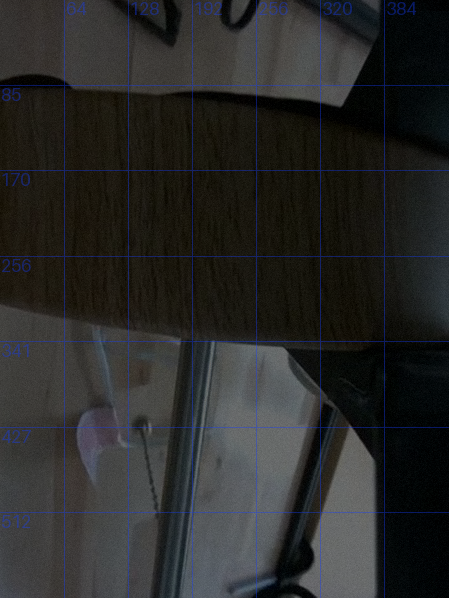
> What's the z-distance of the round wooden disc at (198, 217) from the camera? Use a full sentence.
In this image, the depth of the round wooden disc at (198, 217) is roughly 6.4 cm.
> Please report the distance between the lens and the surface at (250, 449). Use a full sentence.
The range from the camera to the surface at (250, 449) is 54.1 cm.
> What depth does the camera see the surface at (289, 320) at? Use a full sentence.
The picture puts the surface at (289, 320) at a depth of 6.5 cm.
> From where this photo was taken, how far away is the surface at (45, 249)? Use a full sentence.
From the lens, the surface at (45, 249) is about 6.6 cm away.
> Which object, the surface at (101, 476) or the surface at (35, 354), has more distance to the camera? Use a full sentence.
Ranking the surface at (101, 476) and the surface at (35, 354) by depth, the farther comes out as the surface at (101, 476).
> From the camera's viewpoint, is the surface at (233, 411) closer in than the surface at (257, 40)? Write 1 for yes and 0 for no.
0
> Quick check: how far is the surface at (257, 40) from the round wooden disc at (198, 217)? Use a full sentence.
The actual distance between the surface at (257, 40) and the round wooden disc at (198, 217) is close to 35.1 cm.
